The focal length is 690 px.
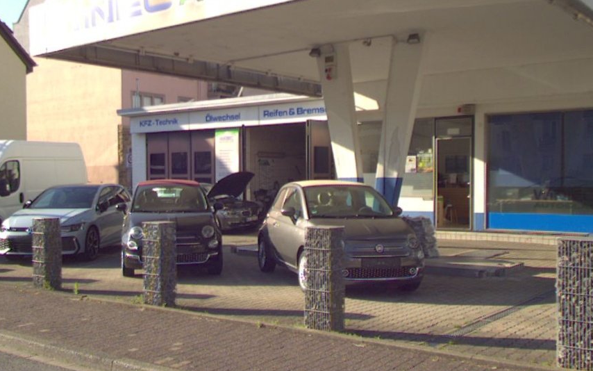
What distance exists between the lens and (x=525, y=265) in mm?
12006

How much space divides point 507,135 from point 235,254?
7.51 meters

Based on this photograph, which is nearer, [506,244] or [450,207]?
[506,244]

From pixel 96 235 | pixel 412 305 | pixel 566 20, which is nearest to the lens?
pixel 412 305

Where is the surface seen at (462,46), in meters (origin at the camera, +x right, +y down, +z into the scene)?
(3.14, -2.59, 13.86)

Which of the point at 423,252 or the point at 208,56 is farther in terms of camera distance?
the point at 208,56

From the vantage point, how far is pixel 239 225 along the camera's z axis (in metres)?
19.9

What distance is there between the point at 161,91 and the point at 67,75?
6245mm

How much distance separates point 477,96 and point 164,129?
11541 mm

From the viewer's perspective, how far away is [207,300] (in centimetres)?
884

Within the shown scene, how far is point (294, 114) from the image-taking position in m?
21.2

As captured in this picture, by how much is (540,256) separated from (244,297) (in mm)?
7332

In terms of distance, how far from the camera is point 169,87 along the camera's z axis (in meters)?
44.3

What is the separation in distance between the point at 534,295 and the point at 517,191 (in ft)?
27.3

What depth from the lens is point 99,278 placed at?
10571mm

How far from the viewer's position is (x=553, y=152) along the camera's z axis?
1679 cm

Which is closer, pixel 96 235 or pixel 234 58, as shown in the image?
pixel 96 235

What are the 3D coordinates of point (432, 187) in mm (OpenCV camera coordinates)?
(3401, 58, 18257)

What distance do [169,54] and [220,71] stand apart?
7.67 feet

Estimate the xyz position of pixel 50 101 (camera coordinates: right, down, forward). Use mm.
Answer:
(-16362, -5470, 44546)

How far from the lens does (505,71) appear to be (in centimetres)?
1663

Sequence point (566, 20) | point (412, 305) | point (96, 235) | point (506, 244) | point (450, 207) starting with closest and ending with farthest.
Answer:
point (412, 305)
point (566, 20)
point (96, 235)
point (506, 244)
point (450, 207)

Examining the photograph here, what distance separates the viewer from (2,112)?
34105 millimetres
